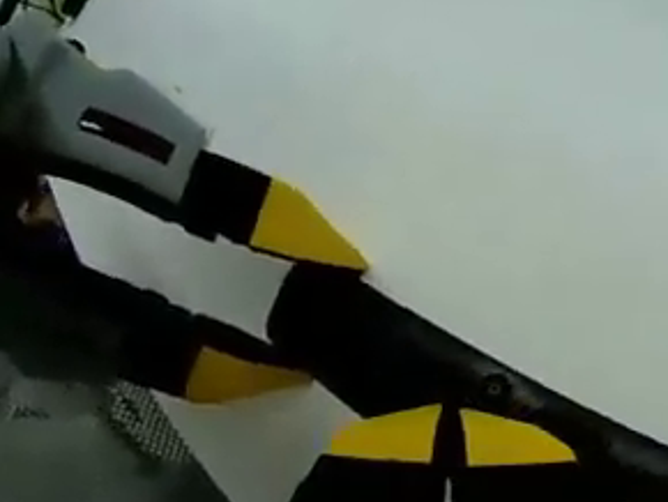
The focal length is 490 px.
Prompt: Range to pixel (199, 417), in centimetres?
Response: 21.3

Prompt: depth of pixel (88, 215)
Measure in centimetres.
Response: 33.0

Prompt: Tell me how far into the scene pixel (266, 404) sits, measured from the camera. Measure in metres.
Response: 0.190

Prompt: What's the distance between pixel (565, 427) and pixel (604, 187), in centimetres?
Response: 7.1

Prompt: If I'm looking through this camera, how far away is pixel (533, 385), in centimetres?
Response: 12.3

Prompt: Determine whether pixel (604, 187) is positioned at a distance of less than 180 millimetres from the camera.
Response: Yes.

